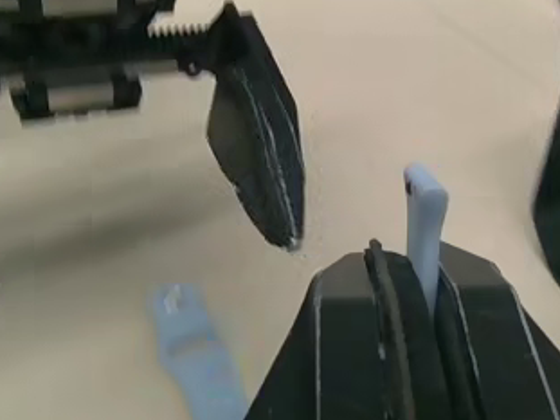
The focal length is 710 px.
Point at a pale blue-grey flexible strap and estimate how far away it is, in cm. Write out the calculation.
Position in the image: (191, 350)
Edges: (177, 381), (229, 356)
Size in the image = √((229 - 177)² + (381 - 356)²) = 58 px
True size ≈ 2.0 cm
Depth = focal length × true size / size in the image = 710 × 2.0 / 58 = 24.5 cm
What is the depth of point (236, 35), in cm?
20.0
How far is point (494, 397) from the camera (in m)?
0.063
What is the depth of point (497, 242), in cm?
31.0
